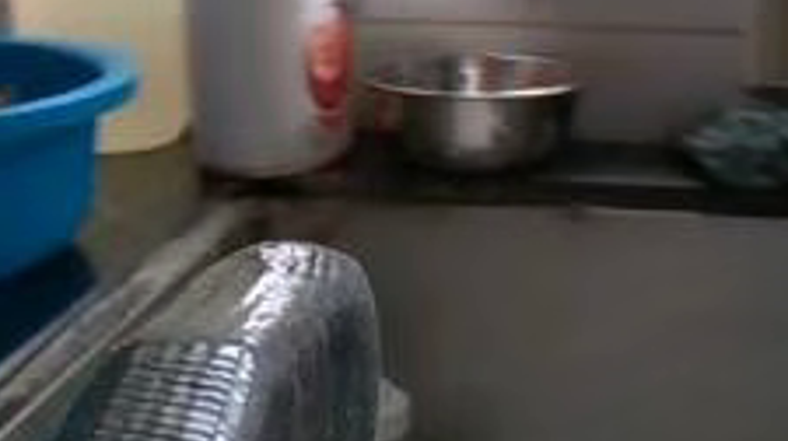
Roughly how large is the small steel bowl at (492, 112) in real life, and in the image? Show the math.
Physical size ≈ 7.4 cm
Edges: (383, 112), (572, 112)
Size in the image = 572 − 383 = 189 px
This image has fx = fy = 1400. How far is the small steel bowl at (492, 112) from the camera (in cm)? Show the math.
Depth = focal length × physical size / size in the image = 1400 × 7.4 / 189 = 54.8 cm
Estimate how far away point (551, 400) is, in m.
0.546
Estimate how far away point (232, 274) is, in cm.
9.3
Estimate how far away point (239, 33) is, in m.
0.510
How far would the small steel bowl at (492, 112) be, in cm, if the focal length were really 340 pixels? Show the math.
Depth = focal length × physical size / size in the image = 340 × 7.4 / 189 = 13.3 cm
